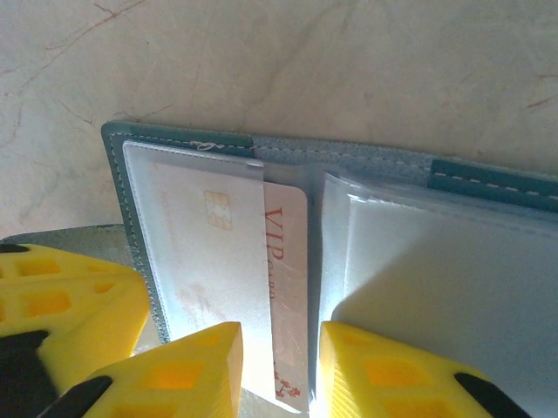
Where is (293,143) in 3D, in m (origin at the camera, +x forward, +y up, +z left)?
(0.084, 0.016, -0.005)

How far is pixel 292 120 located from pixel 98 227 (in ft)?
0.332

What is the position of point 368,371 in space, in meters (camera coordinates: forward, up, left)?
(0.067, -0.032, -0.018)

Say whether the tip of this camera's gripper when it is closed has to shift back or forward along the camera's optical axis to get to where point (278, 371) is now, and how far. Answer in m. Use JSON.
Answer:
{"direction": "forward", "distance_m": 0.022}

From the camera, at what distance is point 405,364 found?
6.8 cm

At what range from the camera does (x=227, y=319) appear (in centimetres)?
11.7

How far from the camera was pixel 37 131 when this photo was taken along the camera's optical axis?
0.139m

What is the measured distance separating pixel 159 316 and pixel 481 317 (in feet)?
0.390

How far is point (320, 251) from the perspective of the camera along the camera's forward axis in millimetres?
87

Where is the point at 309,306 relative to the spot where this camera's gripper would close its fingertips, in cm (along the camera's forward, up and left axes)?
(0.3, 0.8, -0.8)

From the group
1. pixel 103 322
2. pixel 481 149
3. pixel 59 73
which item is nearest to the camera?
pixel 481 149

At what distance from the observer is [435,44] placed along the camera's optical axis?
63 millimetres

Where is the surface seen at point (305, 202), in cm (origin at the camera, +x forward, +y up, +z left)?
(8.3, 0.2, -0.7)

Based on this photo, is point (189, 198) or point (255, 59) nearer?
point (255, 59)

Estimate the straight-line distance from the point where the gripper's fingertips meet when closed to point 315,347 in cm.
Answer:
1.5

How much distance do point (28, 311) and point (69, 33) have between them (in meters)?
0.084

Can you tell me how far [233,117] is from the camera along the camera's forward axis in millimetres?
91

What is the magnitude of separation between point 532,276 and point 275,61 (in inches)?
2.71

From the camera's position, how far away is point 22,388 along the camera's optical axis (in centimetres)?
7.2

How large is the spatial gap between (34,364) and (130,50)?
0.273ft

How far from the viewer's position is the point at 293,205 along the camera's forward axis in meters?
0.085

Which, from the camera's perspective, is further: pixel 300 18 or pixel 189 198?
pixel 189 198

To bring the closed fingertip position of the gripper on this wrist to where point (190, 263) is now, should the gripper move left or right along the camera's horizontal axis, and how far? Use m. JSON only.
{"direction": "left", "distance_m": 0.030}

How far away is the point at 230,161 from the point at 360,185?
1.36 inches

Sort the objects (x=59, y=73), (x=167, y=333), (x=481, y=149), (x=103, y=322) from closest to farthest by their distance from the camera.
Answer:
(x=481, y=149)
(x=103, y=322)
(x=59, y=73)
(x=167, y=333)

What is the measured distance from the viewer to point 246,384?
0.129 meters

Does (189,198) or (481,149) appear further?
(189,198)
